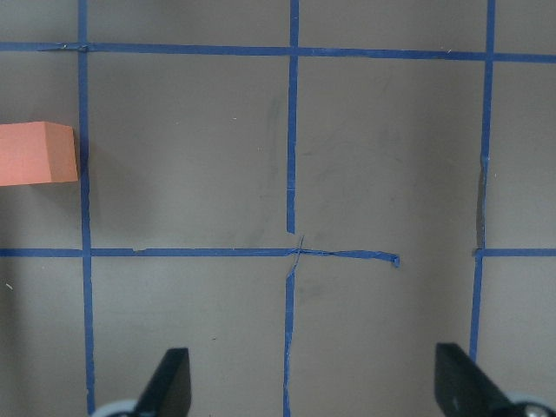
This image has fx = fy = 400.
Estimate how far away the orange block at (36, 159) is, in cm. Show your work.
Actual size ≈ 6.1 cm
Edge pixels: (35, 122), (38, 182)
Size in pixels = √((38 - 35)² + (182 - 122)²) = 60 px
Depth = focal length × actual size / size in pixels = 400 × 6.1 / 60 = 40.7 cm
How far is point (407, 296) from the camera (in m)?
0.505
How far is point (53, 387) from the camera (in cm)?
49.7
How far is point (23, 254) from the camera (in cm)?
47.9
